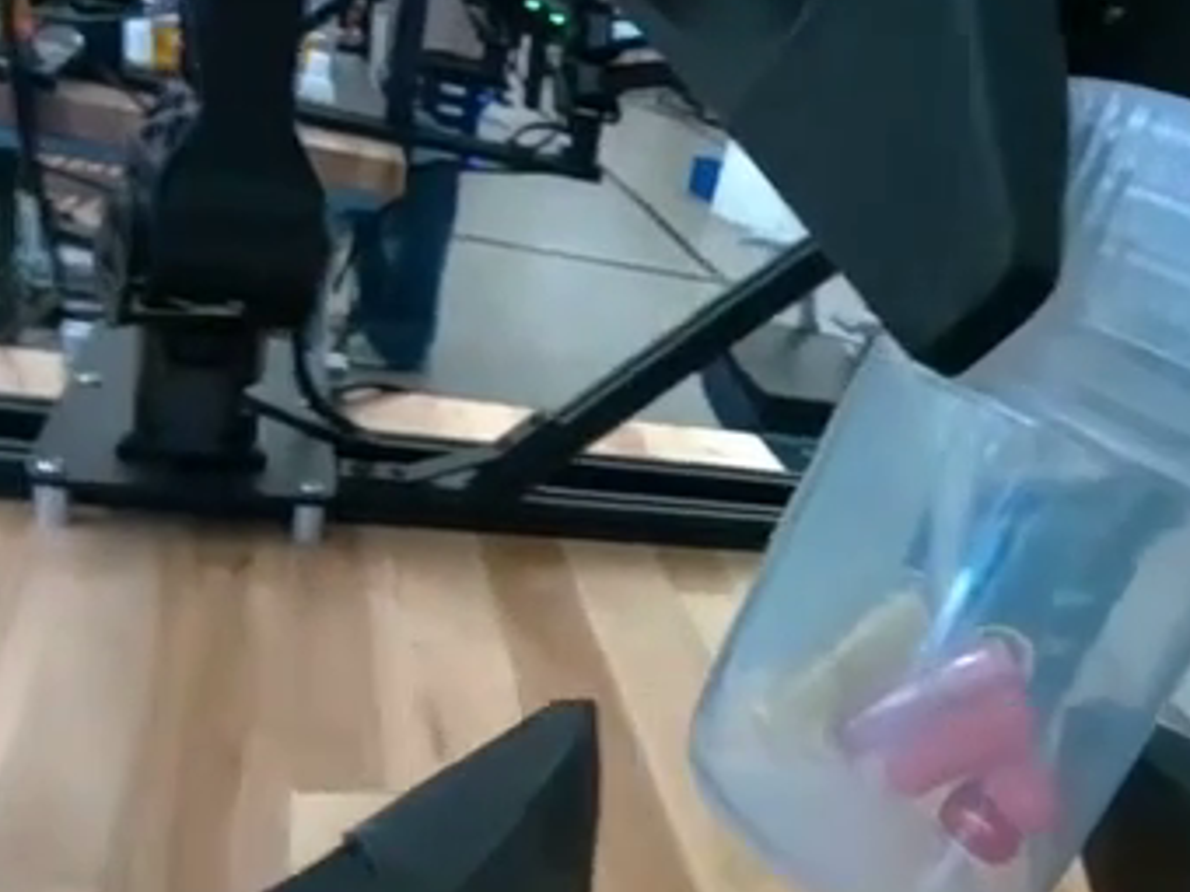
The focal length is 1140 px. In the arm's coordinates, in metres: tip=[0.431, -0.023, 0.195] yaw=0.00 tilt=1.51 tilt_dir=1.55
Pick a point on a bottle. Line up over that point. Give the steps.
Bottle: at (1020, 536)
Spot straight below the gripper: (857, 759)
Error right in the picture ≈ 0.003 m
Error up in the picture ≈ -0.015 m (as if seen from straight overhead; perspective puts the point's pixel above the landing spot)
Picture right, in the arm's axes = (cos(yaw), sin(yaw)) = (cos(0.00), sin(0.00)) = (1.000, 0.000)
Picture up, in the arm's axes = (-sin(yaw), cos(yaw)) = (0.000, 1.000)
Move = error right × picture right + error up × picture up = 0.003 × (1.000, 0.000) + (-0.015) × (0.000, 1.000) = (0.003, -0.015) m
Target = tip + move = (0.431, -0.023) + (0.003, -0.015) = (0.434, -0.038) m
Length of the move = √(0.003² + (-0.015)²) = 0.015 m
Lined up already (within 0.02 m)? 0.015 < 0.02, so yes
